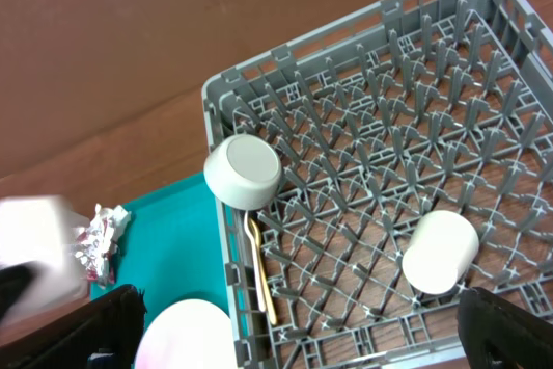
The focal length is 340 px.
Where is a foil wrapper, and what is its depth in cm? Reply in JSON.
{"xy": [97, 247], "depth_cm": 59.1}
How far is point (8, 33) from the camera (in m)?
0.553
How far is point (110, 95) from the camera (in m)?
0.710
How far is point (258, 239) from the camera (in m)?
0.513
